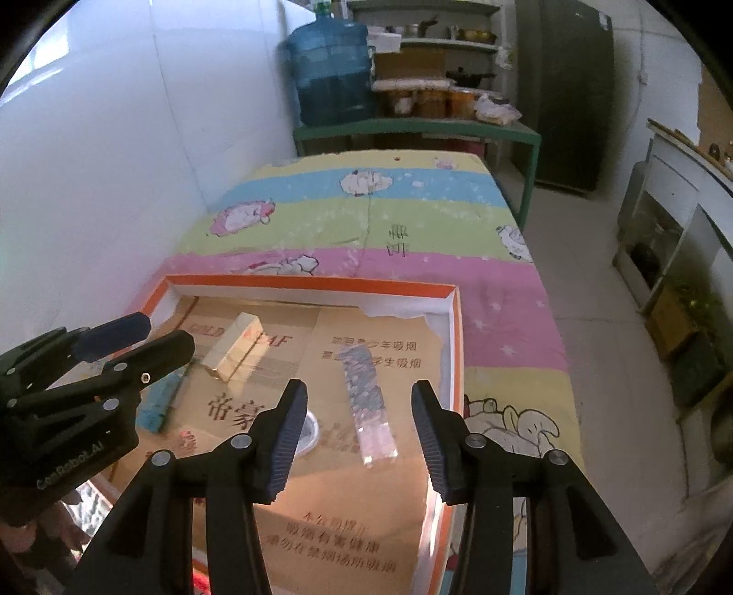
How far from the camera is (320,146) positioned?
94.4 cm

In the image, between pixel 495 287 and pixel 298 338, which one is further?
pixel 495 287

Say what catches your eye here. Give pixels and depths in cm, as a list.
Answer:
- gold box (238, 347): 20.4 cm
- speckled tube (369, 403): 16.0 cm

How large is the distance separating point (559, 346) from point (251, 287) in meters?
0.273

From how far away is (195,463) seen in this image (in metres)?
0.066

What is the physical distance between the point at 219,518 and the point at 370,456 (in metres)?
0.121

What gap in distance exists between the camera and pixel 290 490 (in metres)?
0.145

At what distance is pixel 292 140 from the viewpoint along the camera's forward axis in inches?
30.54

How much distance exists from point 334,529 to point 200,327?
0.698 feet

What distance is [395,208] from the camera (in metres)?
0.350

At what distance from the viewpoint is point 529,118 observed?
1223mm

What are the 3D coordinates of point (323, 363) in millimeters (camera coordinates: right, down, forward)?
(-28, 37, 204)

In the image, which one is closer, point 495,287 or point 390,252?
point 495,287

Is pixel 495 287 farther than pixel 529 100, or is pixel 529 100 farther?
pixel 529 100

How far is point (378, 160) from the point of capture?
485 mm

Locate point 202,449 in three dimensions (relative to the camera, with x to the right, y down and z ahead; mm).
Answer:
(-114, 98, 162)

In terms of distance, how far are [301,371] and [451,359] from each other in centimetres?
10.7

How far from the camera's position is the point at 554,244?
1087 mm
